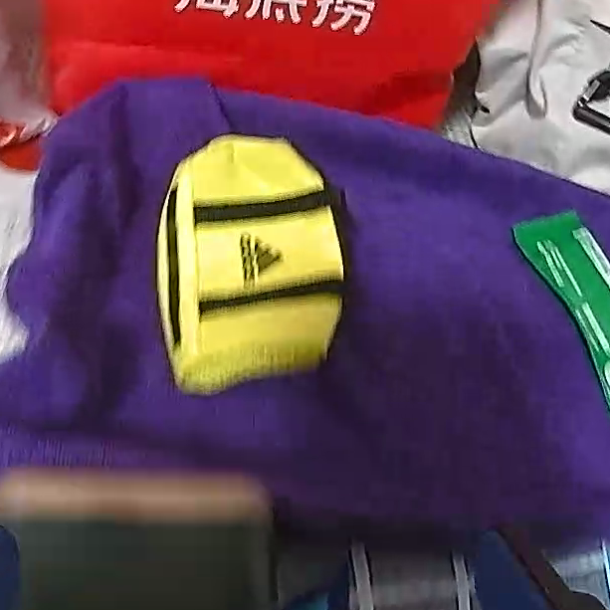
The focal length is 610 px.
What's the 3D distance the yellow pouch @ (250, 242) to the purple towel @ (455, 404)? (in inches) 4.5 in.
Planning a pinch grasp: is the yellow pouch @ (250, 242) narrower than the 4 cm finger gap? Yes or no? No.
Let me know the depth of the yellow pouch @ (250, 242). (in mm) 259 mm.
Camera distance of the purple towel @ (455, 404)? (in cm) 26.0 cm.
